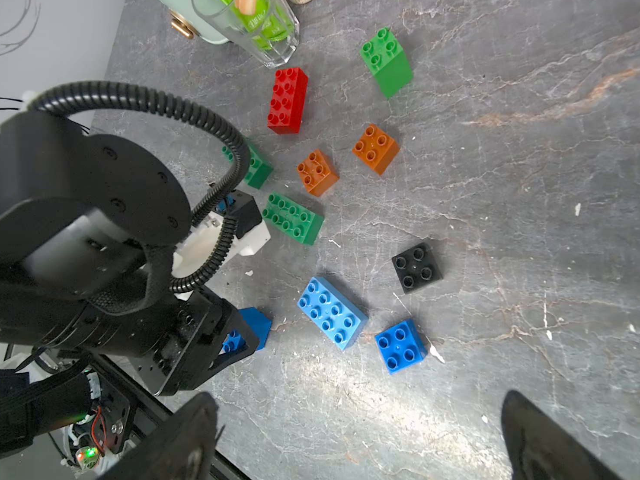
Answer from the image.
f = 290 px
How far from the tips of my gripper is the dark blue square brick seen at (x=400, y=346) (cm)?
roughly 15.2 cm
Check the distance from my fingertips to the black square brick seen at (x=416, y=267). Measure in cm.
roughly 15.7 cm
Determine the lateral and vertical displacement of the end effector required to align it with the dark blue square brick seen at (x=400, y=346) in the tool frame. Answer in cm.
right: 3.3 cm, down: 9.3 cm
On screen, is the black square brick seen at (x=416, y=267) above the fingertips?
yes
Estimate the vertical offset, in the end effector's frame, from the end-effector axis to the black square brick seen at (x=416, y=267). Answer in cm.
down: 3.9 cm
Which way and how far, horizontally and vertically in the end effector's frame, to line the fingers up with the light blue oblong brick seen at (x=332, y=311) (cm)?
left: 2.6 cm, down: 8.6 cm
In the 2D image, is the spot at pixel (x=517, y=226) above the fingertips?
yes
